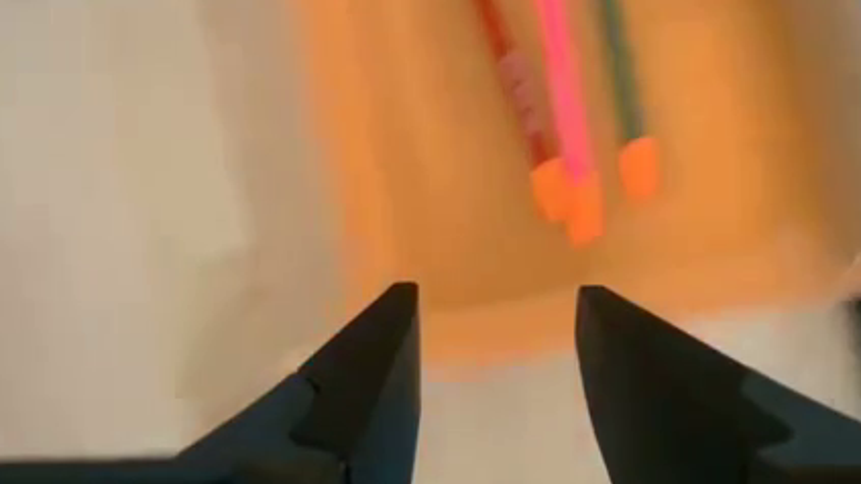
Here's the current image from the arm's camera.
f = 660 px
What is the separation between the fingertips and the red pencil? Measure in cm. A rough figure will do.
19 cm

